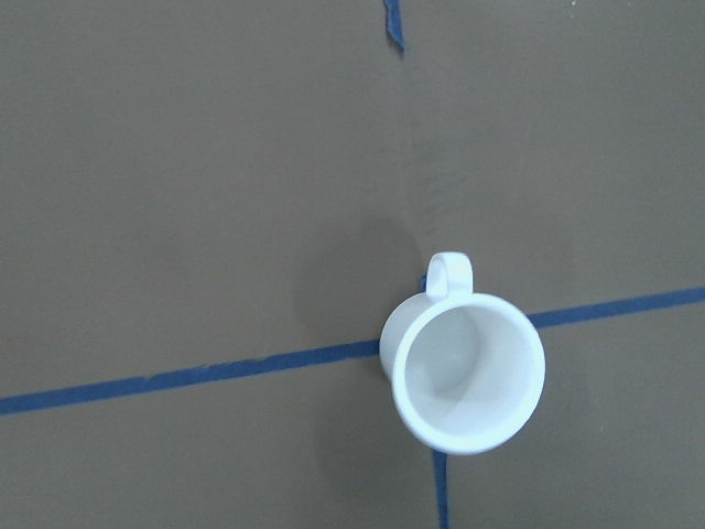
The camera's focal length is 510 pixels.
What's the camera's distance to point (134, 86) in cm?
approx. 28.9 cm
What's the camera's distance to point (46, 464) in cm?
approx. 29.2 cm
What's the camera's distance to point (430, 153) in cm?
approx. 31.2 cm
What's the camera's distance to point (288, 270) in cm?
approx. 30.4 cm
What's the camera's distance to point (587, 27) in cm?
approx. 32.3 cm
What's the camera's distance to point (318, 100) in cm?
approx. 30.3 cm
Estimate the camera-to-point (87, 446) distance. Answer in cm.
approx. 29.5 cm
